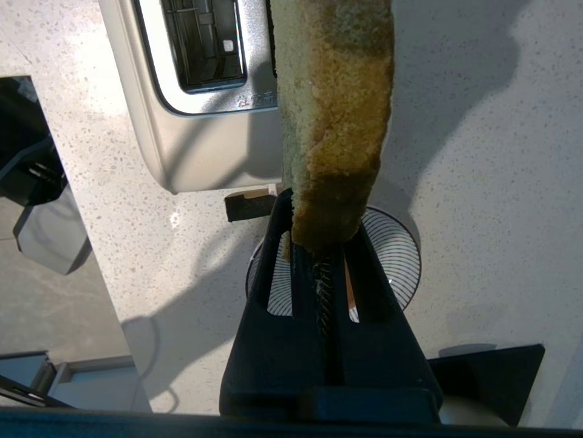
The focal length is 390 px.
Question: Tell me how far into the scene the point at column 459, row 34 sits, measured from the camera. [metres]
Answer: roughly 0.332 metres

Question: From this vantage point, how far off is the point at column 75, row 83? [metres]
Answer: roughly 0.297 metres

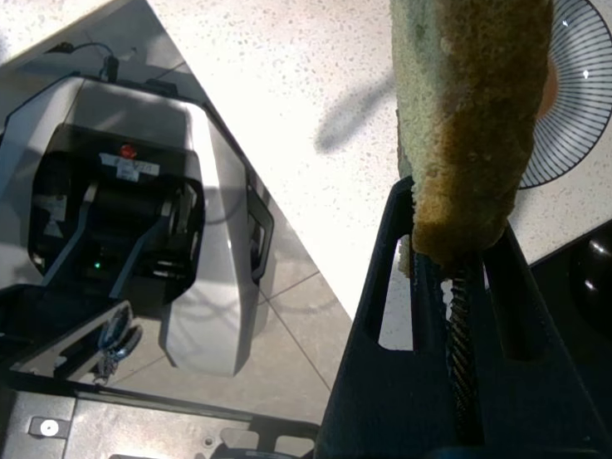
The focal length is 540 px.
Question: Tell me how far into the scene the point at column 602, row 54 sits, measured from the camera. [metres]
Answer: roughly 0.439 metres

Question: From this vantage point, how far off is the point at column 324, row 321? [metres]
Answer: roughly 1.449 metres

